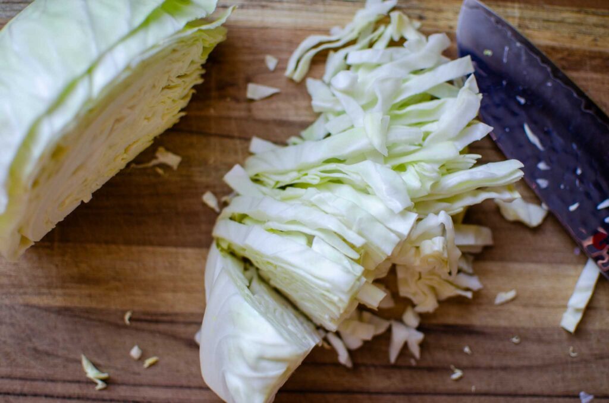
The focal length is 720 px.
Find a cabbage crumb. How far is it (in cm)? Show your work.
Position in the image: (580, 296)
Edges: (566, 330), (593, 260)
Apparent span = √((593 − 566)² + (330 − 260)²) = 75 px
Real span ≈ 3.3 cm
Depth = focal length × real span / apparent span = 720 × 3.3 / 75 = 31.7 cm
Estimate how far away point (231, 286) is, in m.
0.284
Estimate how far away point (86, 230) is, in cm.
31.2
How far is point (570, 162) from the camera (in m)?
0.306
